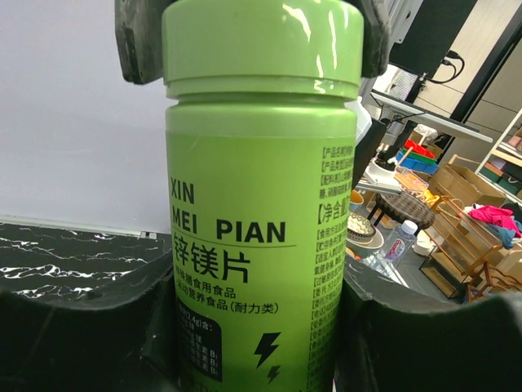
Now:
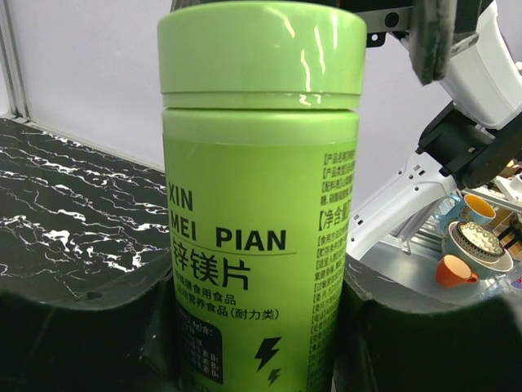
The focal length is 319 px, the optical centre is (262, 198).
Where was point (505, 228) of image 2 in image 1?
[373, 205]
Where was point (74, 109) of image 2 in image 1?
out of view
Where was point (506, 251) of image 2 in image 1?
[377, 228]
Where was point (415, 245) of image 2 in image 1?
hidden
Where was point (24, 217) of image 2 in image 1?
out of view
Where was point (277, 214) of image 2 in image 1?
moved
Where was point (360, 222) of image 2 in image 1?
hidden
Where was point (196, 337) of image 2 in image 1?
on the gripper
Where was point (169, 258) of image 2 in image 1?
on the gripper
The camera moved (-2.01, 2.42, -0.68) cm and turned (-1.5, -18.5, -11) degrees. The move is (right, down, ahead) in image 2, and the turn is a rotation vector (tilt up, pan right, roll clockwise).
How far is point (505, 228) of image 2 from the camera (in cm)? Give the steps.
Same point in image 1: (373, 205)
Lens distortion: small
Without the rotation = (373, 205) rotated by (1.5, 18.5, 11) degrees = (504, 233)
Parallax in y = 233 - 228 = 5 px, too small to triangulate
Depth ≈ 155.8 cm
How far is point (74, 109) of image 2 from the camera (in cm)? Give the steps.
Same point in image 1: out of view, so can't triangulate
Depth ≈ 77.8 cm
